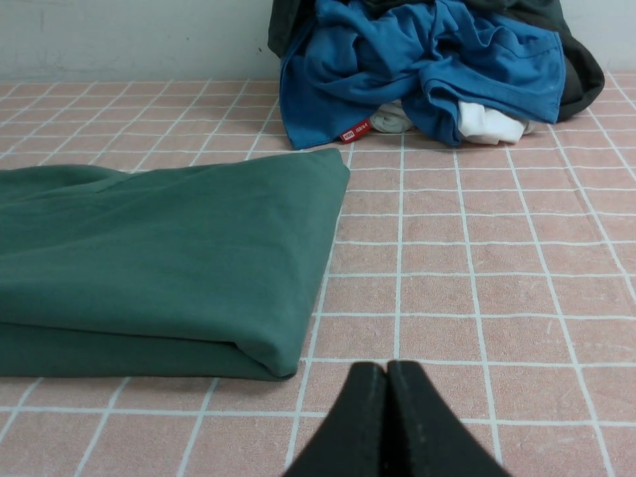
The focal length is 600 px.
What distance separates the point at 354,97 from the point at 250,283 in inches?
10.79

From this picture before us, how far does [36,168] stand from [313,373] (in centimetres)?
34.5

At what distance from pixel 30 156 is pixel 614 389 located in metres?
0.549

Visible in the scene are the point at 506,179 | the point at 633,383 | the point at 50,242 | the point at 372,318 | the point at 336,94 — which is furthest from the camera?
the point at 336,94

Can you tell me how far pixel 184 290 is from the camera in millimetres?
340

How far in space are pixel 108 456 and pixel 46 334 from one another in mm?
79

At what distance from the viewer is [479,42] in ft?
1.758

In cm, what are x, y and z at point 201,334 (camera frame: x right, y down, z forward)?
(-5.9, 4.9, 31.0)

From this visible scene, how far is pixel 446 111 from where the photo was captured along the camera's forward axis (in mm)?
535

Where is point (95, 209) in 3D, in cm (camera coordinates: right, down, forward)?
(-15.6, -2.1, 44.0)

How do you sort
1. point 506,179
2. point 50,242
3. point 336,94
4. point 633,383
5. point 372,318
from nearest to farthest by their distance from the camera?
point 633,383 < point 372,318 < point 50,242 < point 506,179 < point 336,94

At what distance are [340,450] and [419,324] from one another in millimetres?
285

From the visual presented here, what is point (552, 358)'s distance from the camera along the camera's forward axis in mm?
327

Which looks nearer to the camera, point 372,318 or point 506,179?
point 372,318

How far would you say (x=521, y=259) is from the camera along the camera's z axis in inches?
16.00

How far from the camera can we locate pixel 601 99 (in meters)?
0.645

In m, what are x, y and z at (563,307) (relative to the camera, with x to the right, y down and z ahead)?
(0.152, 0.043, 0.362)

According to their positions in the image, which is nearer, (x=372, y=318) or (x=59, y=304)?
(x=59, y=304)

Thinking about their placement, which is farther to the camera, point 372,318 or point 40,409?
point 372,318

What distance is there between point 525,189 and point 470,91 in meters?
0.107

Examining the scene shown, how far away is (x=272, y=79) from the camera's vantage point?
766 millimetres

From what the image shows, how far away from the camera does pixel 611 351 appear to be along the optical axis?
12.85 inches

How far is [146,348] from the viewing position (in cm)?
32.7
